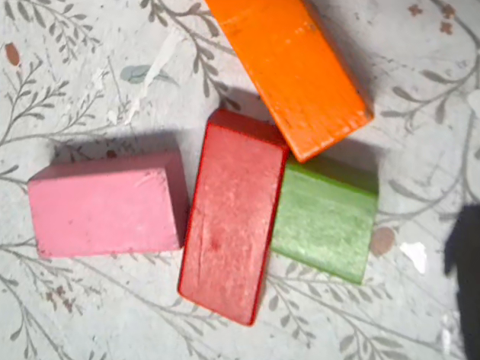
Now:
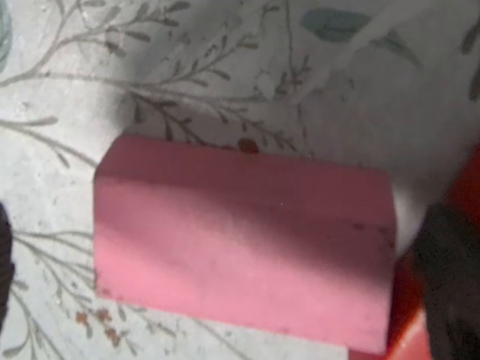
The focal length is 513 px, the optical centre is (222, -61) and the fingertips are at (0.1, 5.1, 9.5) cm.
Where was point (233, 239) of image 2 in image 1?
[95, 202]
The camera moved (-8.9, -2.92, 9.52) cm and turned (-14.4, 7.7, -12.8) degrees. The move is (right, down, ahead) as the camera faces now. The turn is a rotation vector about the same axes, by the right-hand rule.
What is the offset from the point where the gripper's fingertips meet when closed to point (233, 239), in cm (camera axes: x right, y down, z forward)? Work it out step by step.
Same point in image 1: (95, 202)
Lens distortion: small
With the camera's turn undone = (95, 202) rotated by (14.4, -7.7, 12.8) degrees = (-7, 25)
Disparity in x = -7 - 233 = -240 px
Pixels from centre = -7 - 222 = -229 px
Depth = (focal length × move right - pixels from centre × move ahead) / disparity = (513 × (-8.9) - (-229) × 9.52) / (-240) = (-4565.7 - (-2180.08)) / (-240) = -2385.62 / (-240) = 9.9 cm
Right of the camera ≈ 0.2 cm
Down from the camera ≈ 5.4 cm
Offset = (right, down, depth) - fingertips = (0.2, 5.4, 9.9) - (0.1, 5.1, 9.5) = (0.1, 0.3, 0.4) cm
Between the fingers? yes
